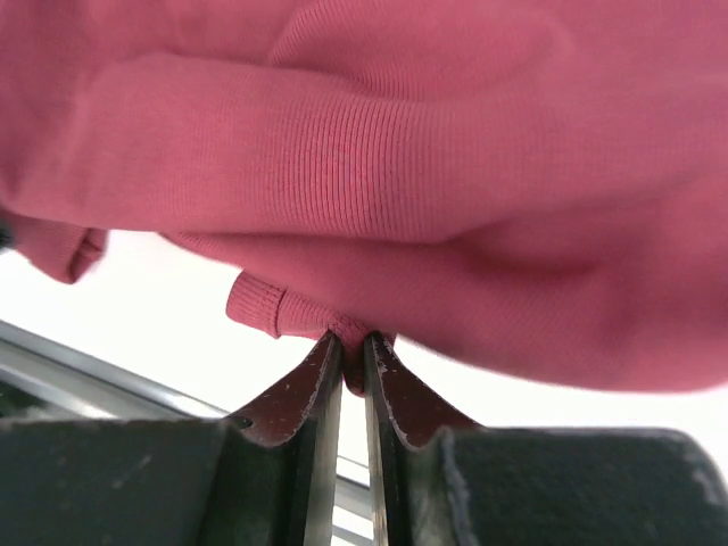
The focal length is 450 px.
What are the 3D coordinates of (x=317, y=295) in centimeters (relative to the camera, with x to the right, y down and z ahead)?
(-1.5, 0.6, 14.5)

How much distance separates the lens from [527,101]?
5.43 inches

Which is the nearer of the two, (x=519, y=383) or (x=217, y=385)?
(x=519, y=383)

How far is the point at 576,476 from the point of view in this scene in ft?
0.10

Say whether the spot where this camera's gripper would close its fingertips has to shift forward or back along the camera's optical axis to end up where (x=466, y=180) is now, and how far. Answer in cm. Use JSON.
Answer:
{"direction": "back", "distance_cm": 2.0}

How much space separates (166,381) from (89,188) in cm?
12.3

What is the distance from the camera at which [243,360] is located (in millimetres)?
229

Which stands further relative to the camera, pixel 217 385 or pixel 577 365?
pixel 217 385

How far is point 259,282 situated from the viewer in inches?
6.09

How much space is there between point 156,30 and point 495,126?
14.1cm

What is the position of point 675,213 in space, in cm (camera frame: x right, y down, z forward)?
(10.3, -2.1, 14.5)

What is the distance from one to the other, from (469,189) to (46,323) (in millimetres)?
257

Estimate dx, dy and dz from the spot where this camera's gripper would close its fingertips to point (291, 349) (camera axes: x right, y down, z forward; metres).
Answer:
(-0.032, 0.016, 0.072)

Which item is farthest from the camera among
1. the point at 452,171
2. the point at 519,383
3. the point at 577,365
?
the point at 519,383

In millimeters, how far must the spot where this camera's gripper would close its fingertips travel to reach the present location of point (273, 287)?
32

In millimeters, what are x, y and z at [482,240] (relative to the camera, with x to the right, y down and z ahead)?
(40, -12, 148)

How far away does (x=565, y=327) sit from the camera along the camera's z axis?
14.7cm

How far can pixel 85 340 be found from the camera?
0.25 meters

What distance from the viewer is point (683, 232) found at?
0.14 meters

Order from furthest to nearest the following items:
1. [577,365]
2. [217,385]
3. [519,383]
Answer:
[217,385] > [519,383] > [577,365]

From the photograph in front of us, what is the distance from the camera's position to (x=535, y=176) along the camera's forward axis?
0.13 meters

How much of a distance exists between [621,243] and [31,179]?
0.22m

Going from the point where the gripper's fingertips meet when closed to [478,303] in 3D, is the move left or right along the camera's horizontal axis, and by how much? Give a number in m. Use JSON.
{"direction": "right", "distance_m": 0.041}

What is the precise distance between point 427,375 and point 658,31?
0.15 m

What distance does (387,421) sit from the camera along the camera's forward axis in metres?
0.08

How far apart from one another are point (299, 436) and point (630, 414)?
17.7 centimetres

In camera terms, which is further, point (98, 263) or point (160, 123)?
point (98, 263)
